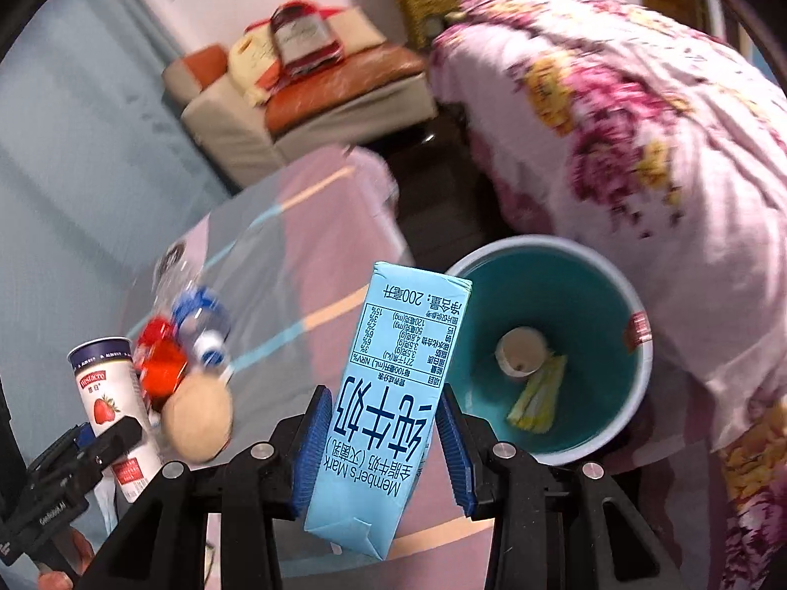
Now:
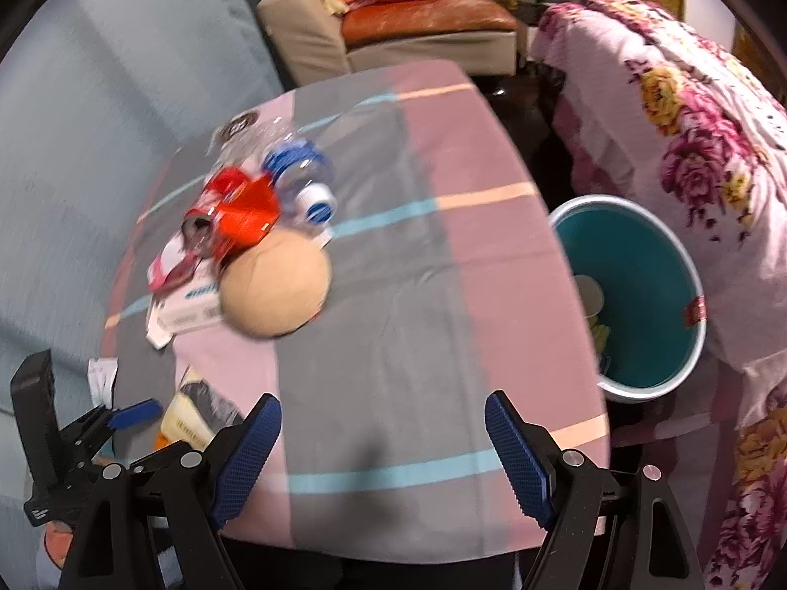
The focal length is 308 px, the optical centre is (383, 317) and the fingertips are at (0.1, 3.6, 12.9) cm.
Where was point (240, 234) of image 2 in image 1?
[159, 387]
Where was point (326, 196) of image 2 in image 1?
[214, 343]
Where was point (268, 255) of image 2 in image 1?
[182, 401]
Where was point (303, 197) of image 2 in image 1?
[197, 347]
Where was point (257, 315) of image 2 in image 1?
[184, 450]
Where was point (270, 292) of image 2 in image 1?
[187, 432]
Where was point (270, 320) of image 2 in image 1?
[194, 452]
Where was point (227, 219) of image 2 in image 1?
[149, 375]
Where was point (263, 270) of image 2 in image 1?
[179, 415]
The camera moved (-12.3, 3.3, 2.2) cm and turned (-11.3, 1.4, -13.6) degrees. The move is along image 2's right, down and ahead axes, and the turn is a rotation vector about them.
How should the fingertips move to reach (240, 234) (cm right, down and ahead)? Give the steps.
Same point in image 1: (159, 387)
Lens distortion: too large to triangulate
Depth by eye ≈ 21.8 cm
Right of the camera ≈ -11.3 cm
Down from the camera ≈ -6.5 cm
From the fingertips = (right, down, depth) − fingertips = (-11.3, -6.5, 21.8) − (0.1, 3.6, 12.9) = (-11.4, -10.1, 8.9) cm
Between the fingers? no
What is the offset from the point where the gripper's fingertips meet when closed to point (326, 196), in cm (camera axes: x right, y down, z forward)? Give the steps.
Same point in image 1: (214, 343)
Lens distortion: too large to triangulate
Depth by eye ≈ 23.9 cm
Right of the camera ≈ -4.8 cm
Down from the camera ≈ -10.1 cm
From the fingertips = (right, down, depth) − fingertips = (-4.8, -10.1, 23.9) − (0.1, 3.6, 12.9) = (-4.9, -13.7, 11.0) cm
Between the fingers? no
